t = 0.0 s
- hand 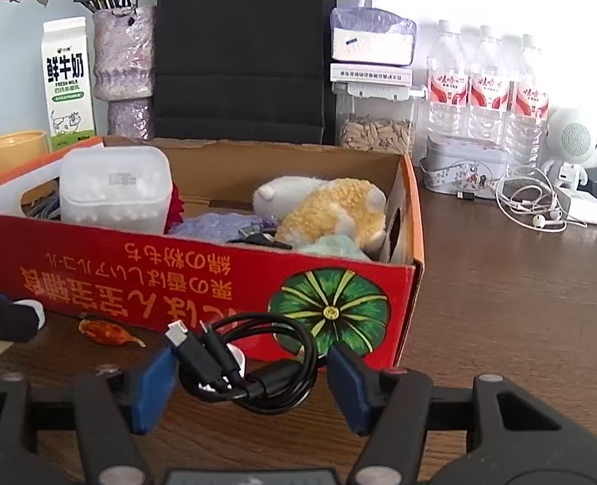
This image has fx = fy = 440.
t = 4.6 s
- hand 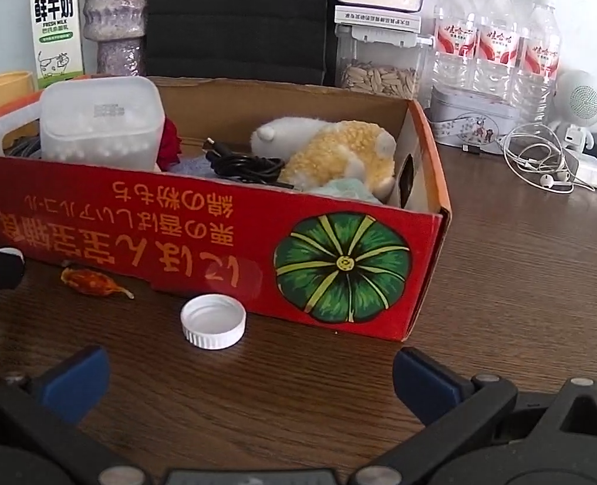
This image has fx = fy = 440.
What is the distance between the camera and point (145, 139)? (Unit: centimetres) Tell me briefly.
Around 19.7 centimetres.
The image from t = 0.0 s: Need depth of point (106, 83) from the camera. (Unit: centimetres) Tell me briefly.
58.7 centimetres from the camera.
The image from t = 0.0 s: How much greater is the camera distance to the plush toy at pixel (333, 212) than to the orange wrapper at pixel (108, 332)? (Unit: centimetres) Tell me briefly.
Just about 7.0 centimetres.
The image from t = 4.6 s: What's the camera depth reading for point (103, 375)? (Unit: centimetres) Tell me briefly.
About 11.2 centimetres from the camera.
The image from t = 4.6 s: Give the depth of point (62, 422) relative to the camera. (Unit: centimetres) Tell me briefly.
About 6.4 centimetres from the camera.
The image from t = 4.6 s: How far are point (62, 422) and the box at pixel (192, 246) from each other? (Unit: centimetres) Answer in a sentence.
My estimate is 13.6 centimetres.
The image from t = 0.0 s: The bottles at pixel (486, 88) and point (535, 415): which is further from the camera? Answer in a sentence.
My answer is the bottles at pixel (486, 88).
